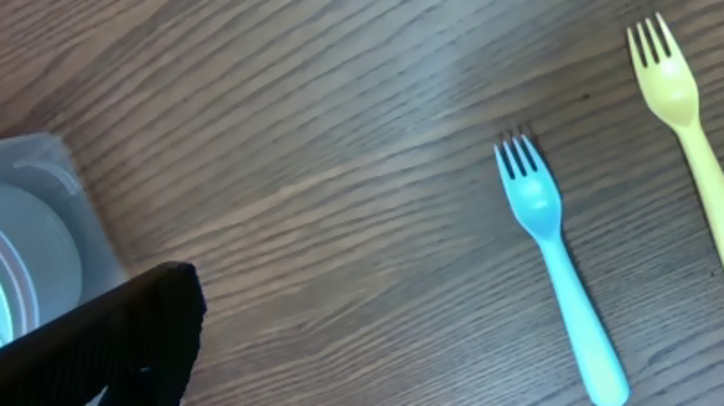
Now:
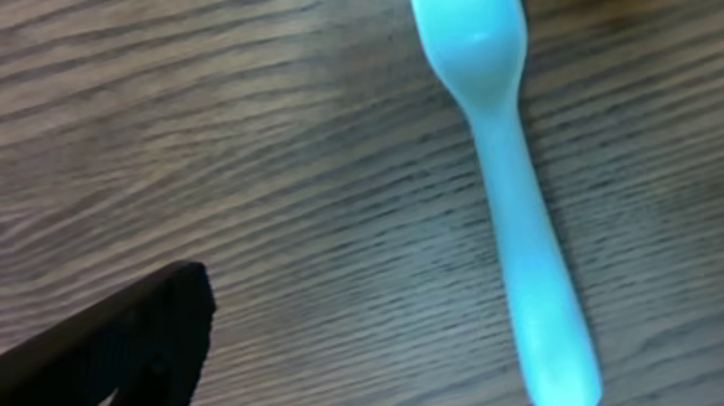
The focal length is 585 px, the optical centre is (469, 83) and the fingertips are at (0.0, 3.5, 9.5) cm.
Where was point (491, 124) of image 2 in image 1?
[550, 245]
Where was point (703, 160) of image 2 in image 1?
[659, 253]
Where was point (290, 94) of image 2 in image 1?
[449, 240]
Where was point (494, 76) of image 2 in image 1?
[548, 222]
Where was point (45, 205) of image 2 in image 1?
[326, 310]
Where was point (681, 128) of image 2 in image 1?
[644, 237]
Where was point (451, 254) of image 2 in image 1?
[537, 317]
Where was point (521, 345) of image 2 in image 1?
[581, 367]
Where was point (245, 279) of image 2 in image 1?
[428, 342]
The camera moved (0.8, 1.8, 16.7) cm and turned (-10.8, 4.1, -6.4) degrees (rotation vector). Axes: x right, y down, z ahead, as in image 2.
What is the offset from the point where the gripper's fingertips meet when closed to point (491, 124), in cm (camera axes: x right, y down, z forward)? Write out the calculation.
Match in image 1: (550, 245)
Lens distortion: small
Corrected for the turn = (550, 245) rotated by (10.8, -4.1, 6.4) degrees = (494, 136)
Disparity in y = 136 - 124 = 12 px
Pixels from centre = 136 - 83 = 53 px
Depth = (focal length * move down - pixels from centre * move ahead) / disparity = (585 * 1.8 - 53 * 16.7) / 12 = (1053 - 885.1) / 12 = 167.9 / 12 = 14.0 cm
Right of the camera = (x - centre x) * depth / focal length = (491 - 469) * 14.0 / 585 = 0.5 cm
Down from the camera = (y - centre y) * depth / focal length = (124 - 83) * 14.0 / 585 = 1.0 cm
Offset = (right, down, depth) - fingertips = (0.5, 1.0, 14.0) - (0.0, 3.5, 9.5) = (0.5, -2.5, 4.5) cm
Is that point where the fingertips would close? no
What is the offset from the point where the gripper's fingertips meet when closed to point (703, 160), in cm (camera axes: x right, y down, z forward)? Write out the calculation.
Match in image 1: (659, 253)
Lens distortion: small
Corrected for the turn = (659, 253) rotated by (10.8, -4.1, 6.4) degrees = (595, 153)
Disparity in x = 595 - 703 = -108 px
Pixels from centre = 595 - 469 = 126 px
Depth = (focal length * move right - pixels from centre * move ahead) / disparity = (585 * 0.8 - 126 * 16.7) / (-108) = (468 - 2104.2) / (-108) = -1636.2 / (-108) = 15.2 cm
Right of the camera = (x - centre x) * depth / focal length = (703 - 469) * 15.2 / 585 = 6.1 cm
Down from the camera = (y - centre y) * depth / focal length = (160 - 83) * 15.2 / 585 = 2.0 cm
Offset = (right, down, depth) - fingertips = (6.1, 2.0, 15.2) - (0.0, 3.5, 9.5) = (6.1, -1.5, 5.7) cm
Is that point where the fingertips would close? no
